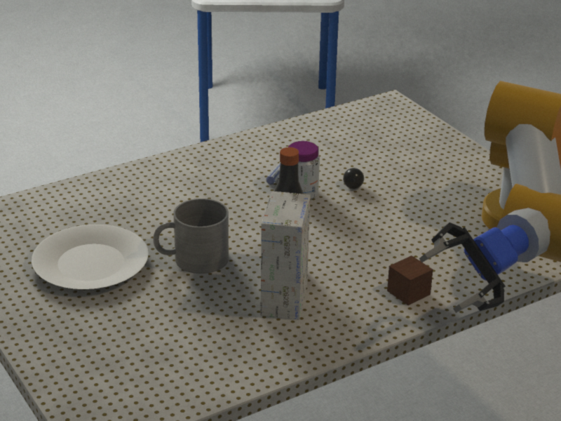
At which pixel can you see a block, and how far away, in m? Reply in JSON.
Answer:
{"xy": [409, 280], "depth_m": 1.908}

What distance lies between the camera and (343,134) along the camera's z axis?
242.9cm

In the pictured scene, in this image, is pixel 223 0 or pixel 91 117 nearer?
pixel 223 0

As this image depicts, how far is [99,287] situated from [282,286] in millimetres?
305

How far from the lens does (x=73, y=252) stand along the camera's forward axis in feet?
6.70

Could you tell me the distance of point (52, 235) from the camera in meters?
2.06

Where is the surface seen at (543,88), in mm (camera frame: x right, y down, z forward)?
(882, -411, 4007)

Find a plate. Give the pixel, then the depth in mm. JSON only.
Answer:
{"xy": [90, 256], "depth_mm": 2032}

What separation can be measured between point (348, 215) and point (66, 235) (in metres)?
0.51

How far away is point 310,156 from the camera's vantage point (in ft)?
7.07

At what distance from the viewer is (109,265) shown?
2.01m

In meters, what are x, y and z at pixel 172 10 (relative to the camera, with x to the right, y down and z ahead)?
(-0.408, -0.757, 4.525)

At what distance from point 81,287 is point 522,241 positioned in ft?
2.31

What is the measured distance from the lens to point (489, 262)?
1.79m

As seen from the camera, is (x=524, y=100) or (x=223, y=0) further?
(x=223, y=0)

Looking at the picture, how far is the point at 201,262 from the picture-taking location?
1.99 meters

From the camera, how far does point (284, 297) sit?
1.88m

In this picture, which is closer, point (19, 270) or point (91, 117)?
point (19, 270)
